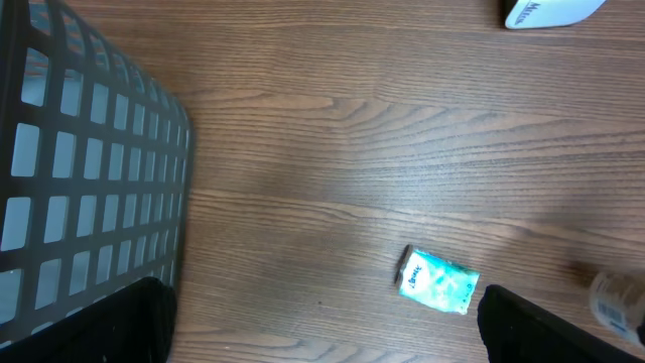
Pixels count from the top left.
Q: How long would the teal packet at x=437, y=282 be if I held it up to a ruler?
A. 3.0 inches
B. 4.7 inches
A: A.
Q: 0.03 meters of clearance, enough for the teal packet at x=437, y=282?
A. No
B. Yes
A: A.
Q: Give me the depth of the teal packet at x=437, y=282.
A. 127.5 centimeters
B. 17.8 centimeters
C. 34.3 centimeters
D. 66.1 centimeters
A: C.
